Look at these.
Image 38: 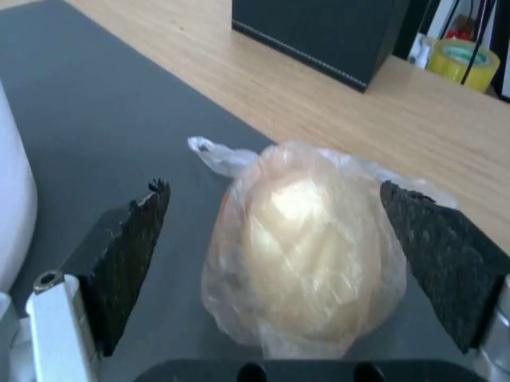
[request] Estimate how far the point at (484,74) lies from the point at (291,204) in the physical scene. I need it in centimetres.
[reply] 65.5
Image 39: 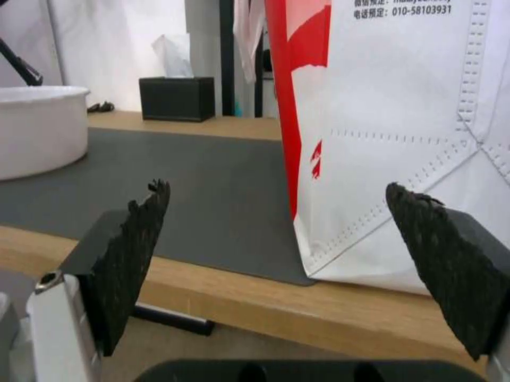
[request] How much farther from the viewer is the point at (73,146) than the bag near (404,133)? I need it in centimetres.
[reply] 27.3
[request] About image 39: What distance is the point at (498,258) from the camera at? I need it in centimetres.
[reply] 7.6
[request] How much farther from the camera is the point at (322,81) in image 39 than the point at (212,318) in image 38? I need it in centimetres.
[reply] 5.9
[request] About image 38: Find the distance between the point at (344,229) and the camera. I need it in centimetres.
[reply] 11.9
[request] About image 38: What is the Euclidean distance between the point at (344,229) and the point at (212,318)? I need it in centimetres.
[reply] 8.4
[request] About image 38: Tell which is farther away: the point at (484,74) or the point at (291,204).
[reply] point at (484,74)
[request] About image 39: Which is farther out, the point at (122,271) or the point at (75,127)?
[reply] point at (75,127)
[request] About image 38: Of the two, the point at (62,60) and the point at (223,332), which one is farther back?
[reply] point at (62,60)
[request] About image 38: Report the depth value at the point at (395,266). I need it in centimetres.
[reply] 13.1
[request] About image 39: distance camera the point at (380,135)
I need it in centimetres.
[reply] 20.2
